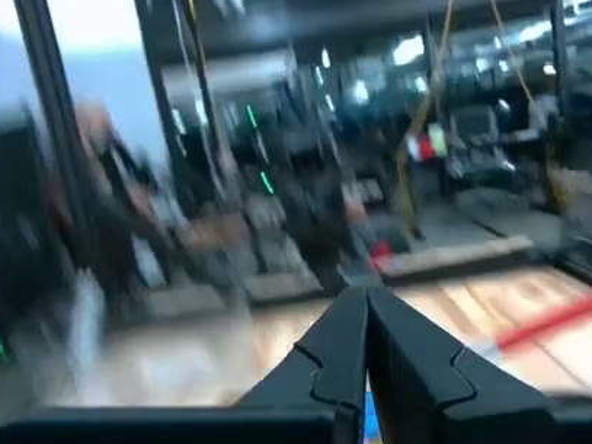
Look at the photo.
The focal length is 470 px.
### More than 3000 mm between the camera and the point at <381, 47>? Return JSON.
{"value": true}

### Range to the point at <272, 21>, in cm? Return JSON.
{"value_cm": 454.7}

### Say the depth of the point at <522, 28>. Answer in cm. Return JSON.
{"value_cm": 455.8}

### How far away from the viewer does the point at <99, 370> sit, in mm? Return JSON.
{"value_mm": 711}

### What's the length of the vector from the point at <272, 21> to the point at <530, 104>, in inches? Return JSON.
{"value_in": 105.8}

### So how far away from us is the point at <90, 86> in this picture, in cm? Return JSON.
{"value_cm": 358.1}

